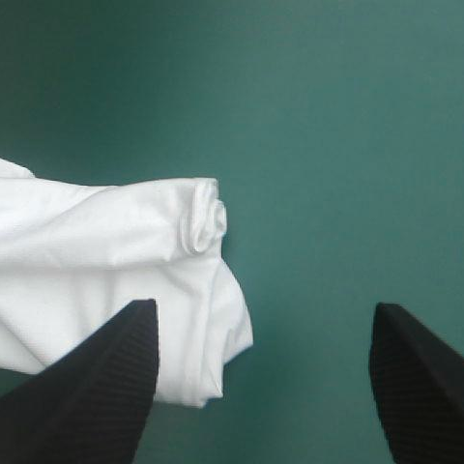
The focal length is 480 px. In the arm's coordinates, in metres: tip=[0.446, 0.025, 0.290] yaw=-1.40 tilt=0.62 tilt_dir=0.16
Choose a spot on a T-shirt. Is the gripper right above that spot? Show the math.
T-shirt: pixel (78, 262)
Going straight down, the gripper lands at: (257, 334)
Offset right in the image ≈ -0.119 m
Offset up in the image ≈ 0.045 m
Image right, in the arm's axes = (cos(yaw), sin(yaw)) = (cos(-1.40), sin(-1.40)) = (0.170, -0.985)
Image up, in the arm's axes = (-sin(yaw), cos(yaw)) = (0.985, 0.170)
Move = offset right × image right + offset up × image up = -0.119 × (0.170, -0.985) + 0.045 × (0.985, 0.170) = (0.024, 0.125) m
Goal = tip + move = (0.446, 0.025) + (0.024, 0.125) = (0.470, 0.150) m
Length of the move = √(0.024² + 0.125²) = 0.127 m
Lined up (within 0.02 m)? 0.127 ≥ 0.02, so no
